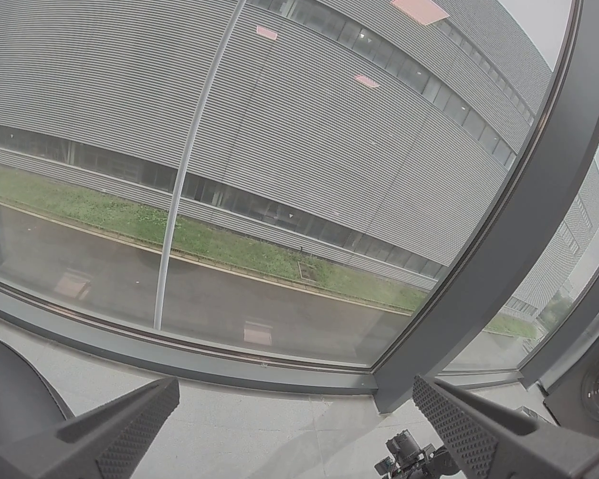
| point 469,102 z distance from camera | 43.7 centimetres |
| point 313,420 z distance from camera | 63.0 centimetres |
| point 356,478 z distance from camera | 49.4 centimetres |
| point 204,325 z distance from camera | 61.5 centimetres |
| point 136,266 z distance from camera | 50.3 centimetres |
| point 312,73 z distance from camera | 38.7 centimetres |
